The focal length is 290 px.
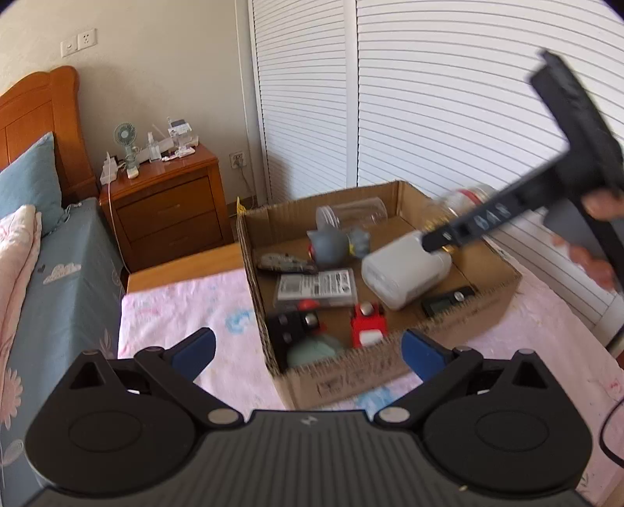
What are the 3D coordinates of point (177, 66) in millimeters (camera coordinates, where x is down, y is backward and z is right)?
(-883, -1000, -592)

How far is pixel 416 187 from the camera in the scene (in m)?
0.651

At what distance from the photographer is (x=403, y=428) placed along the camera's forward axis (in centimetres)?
5.6

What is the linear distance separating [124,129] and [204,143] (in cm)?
45.1

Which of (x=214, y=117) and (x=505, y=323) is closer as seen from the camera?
(x=505, y=323)

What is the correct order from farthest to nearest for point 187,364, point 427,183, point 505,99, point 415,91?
point 427,183
point 415,91
point 505,99
point 187,364

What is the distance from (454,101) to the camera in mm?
460

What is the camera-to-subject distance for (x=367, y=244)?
13.28 inches

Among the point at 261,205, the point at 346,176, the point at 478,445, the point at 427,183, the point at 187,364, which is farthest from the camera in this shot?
the point at 261,205

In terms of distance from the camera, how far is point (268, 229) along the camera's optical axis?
0.391 meters

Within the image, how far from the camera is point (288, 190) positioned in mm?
1356

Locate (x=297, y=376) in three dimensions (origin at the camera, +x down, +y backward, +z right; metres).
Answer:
(0.077, -0.185, -0.007)

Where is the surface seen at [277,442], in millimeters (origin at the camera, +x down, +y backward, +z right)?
(37, -51, -6)

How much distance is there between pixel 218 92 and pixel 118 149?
1.779 feet

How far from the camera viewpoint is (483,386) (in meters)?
0.081

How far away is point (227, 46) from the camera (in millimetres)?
1063

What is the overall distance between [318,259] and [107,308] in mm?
639

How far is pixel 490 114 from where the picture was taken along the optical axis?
1.332 feet

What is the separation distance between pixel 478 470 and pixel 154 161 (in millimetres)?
1280

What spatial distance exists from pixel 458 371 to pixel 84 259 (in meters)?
0.828

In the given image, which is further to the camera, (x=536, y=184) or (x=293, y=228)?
(x=293, y=228)

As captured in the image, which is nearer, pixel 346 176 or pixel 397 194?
pixel 397 194

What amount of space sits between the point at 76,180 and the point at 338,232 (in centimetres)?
112.4
